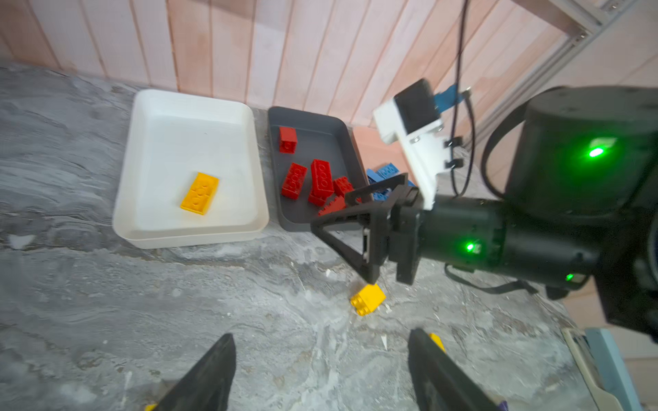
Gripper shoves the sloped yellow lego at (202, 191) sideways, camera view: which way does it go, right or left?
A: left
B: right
A
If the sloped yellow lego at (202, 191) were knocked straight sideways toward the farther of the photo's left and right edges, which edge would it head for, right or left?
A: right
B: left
A
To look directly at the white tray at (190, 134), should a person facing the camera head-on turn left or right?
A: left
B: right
B
